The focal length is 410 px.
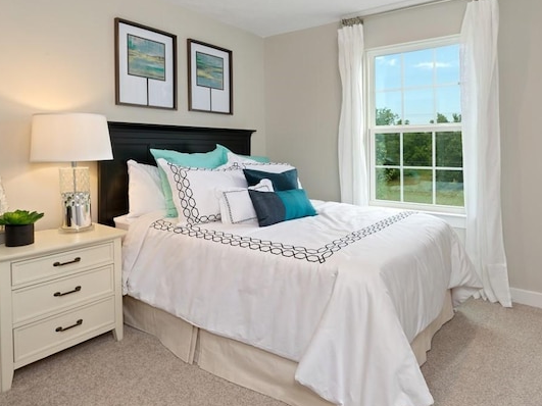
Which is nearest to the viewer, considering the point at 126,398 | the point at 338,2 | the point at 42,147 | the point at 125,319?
the point at 126,398

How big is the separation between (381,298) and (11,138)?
2.32m

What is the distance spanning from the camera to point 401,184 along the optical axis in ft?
12.3

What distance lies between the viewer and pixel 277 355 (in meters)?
1.93

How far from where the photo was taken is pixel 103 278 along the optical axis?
95.6 inches

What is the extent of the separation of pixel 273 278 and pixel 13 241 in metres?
1.38

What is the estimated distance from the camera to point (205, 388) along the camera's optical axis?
2048 mm

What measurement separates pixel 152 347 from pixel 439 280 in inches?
68.2

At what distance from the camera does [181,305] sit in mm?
2277

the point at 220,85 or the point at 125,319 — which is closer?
the point at 125,319

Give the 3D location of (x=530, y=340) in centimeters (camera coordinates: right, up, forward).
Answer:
(161, -85, 253)

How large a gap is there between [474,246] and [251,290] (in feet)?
6.91

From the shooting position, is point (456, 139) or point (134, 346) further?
point (456, 139)

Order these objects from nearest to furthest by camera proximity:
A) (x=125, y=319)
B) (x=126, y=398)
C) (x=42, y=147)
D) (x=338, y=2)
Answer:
(x=126, y=398) < (x=42, y=147) < (x=125, y=319) < (x=338, y=2)

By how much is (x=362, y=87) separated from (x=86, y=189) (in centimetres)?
255

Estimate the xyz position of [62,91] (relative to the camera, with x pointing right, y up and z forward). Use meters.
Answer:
(-1.39, 0.74, 2.72)

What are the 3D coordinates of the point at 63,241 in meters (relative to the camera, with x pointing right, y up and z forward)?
(-1.16, -0.21, 2.28)

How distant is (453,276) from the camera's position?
8.66 ft

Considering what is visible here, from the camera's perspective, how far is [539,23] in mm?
2933

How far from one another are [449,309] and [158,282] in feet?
6.39

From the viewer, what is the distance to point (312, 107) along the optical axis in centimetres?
412

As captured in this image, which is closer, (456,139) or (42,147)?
(42,147)

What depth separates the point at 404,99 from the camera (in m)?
3.69
